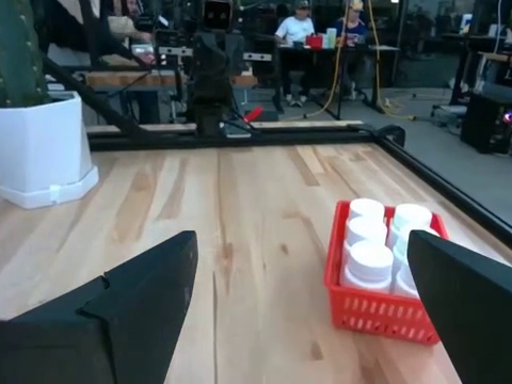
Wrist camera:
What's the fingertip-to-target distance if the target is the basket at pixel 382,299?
around 19.2 cm
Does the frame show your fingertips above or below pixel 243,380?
above
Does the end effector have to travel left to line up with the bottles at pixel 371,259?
nope
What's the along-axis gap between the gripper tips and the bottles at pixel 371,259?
around 14.9 cm
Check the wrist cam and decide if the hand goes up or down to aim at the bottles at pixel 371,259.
down
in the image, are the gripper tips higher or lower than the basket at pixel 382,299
higher
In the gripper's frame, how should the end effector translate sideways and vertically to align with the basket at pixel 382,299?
right by 7.1 cm, down by 12.2 cm
